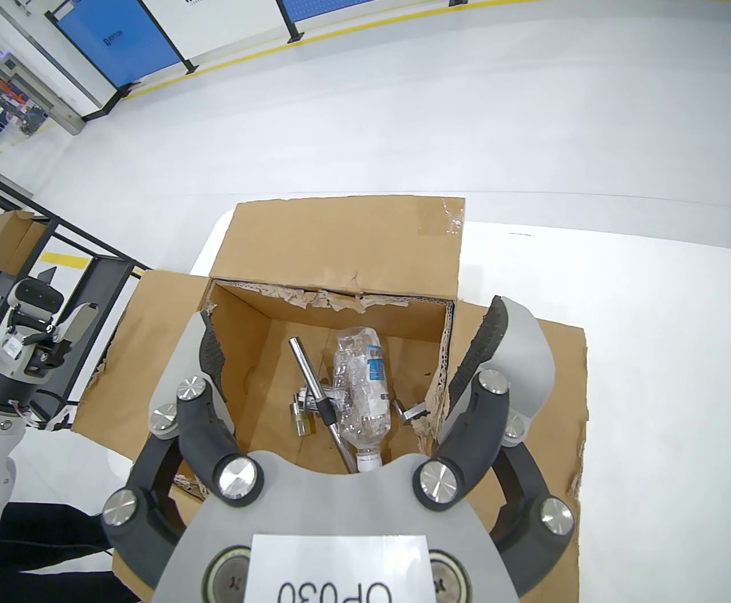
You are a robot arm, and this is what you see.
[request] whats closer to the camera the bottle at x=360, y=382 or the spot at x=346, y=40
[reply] the bottle at x=360, y=382
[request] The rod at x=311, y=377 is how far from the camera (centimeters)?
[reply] approximately 36.2 centimeters
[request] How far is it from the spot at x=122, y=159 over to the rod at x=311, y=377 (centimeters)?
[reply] approximately 321.8 centimeters
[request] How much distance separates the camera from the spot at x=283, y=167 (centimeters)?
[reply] approximately 167.2 centimeters
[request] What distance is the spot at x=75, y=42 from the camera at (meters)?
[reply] approximately 2.782 meters
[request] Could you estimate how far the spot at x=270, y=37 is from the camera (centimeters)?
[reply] approximately 244.6 centimeters
